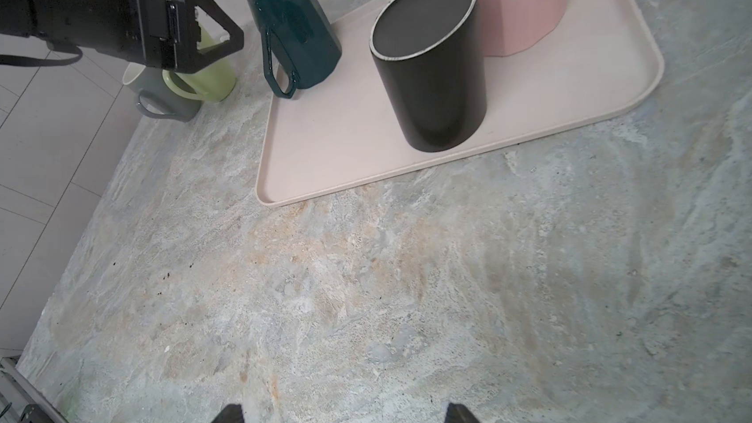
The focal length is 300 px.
To keep clear of the dark green mug at (296, 31), should the operator jog the gripper to the left or right, as seen in the camera image?
Answer:
right
Seen from the reverse side of a transparent slide of this photo, which side of the dark green mug at (296, 31) is the black mug at (426, 33) on: left or right?
Answer:
left
Suppose the picture is rotated 180 degrees. Which side of the gripper would the black mug at (426, 33) then be on, left or right?
Answer:
left
Which fits the blank to make this false, closer to or farther from: 'the black mug at (426, 33) is ___ the camera than the dark green mug at (296, 31)'?
Answer:
farther from
